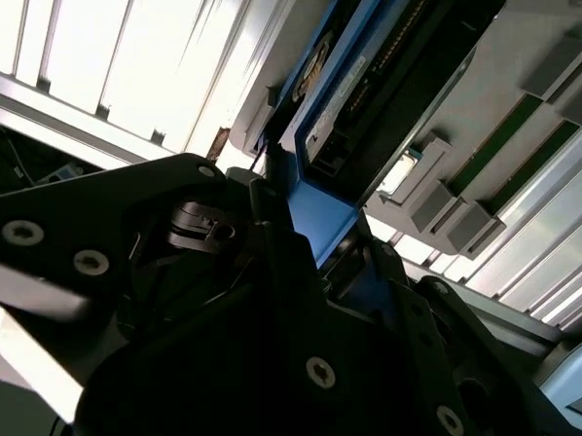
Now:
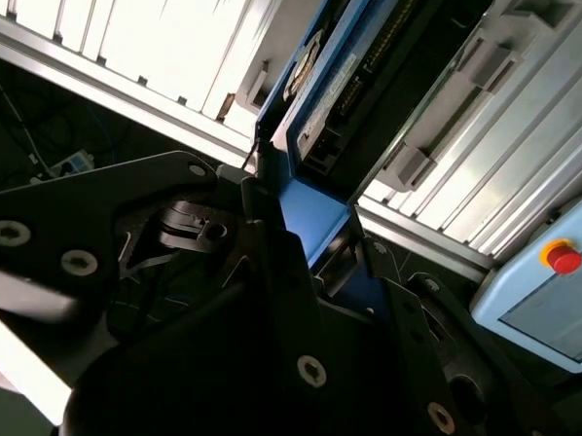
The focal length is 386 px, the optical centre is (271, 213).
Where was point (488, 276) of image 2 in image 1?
[554, 352]
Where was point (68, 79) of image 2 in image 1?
[0, 112]
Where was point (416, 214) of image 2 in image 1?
[465, 279]
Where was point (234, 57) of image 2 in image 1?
[226, 83]
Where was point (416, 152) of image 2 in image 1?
[474, 207]
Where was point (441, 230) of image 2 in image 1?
[496, 297]
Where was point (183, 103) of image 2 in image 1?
[159, 143]
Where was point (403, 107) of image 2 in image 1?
moved
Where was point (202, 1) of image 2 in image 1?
[181, 4]
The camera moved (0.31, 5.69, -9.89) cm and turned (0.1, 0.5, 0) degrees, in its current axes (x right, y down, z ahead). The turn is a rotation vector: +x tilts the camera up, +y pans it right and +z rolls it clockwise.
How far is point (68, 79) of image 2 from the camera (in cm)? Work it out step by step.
Match in image 1: (0, 112)
Lens distortion: small
Without the rotation = (0, 112) rotated by (-0.1, -0.5, 0) degrees = (-5, 112)
Shift in x = -5 - 68 = -73 px
Pixels from centre = -5 - 271 = -276 px
Depth = (focal length * move right - pixels from centre * move ahead) / shift = (386 * 0.31 - (-276) * (-9.89)) / (-73) = (119.66 - 2729.64) / (-73) = -2609.98 / (-73) = 35.8 cm
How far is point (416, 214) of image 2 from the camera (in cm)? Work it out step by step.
Match in image 1: (465, 279)
Lens distortion: small
Without the rotation = (465, 279) rotated by (-0.1, -0.5, 0) degrees = (461, 279)
Shift in y = 279 - 214 = 65 px
Pixels from centre = 279 - 213 = 66 px
Depth = (focal length * move down - pixels from centre * move ahead) / shift = (386 * 5.69 - 66 * (-9.89)) / 65 = (2196.34 - (-652.74)) / 65 = 2849.08 / 65 = 43.8 cm
